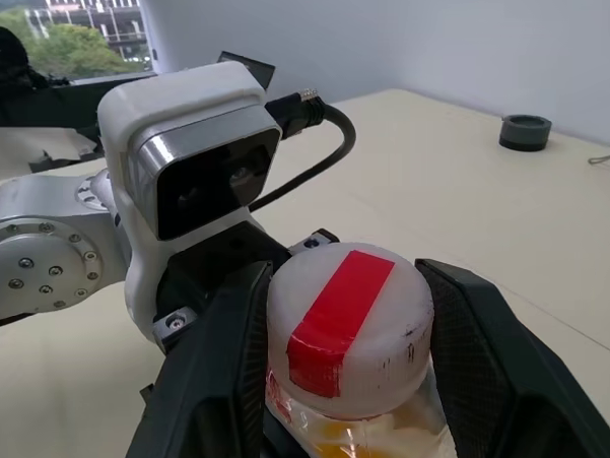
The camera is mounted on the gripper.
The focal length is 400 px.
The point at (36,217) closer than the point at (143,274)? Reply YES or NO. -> NO.
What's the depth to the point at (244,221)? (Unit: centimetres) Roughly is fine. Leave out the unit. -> 16
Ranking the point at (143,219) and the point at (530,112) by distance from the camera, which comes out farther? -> point at (530,112)
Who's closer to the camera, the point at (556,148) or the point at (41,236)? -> point at (41,236)
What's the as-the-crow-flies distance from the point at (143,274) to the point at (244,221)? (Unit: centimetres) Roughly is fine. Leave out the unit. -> 4
